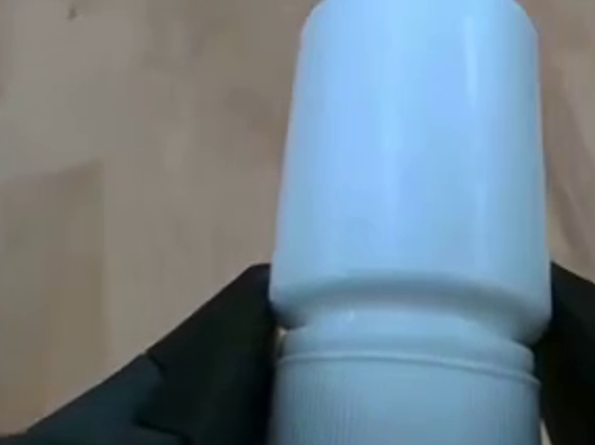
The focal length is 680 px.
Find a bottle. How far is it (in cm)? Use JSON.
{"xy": [412, 301], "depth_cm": 8.1}
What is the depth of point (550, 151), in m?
0.29
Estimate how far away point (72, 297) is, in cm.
28.1
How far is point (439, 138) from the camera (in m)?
0.09
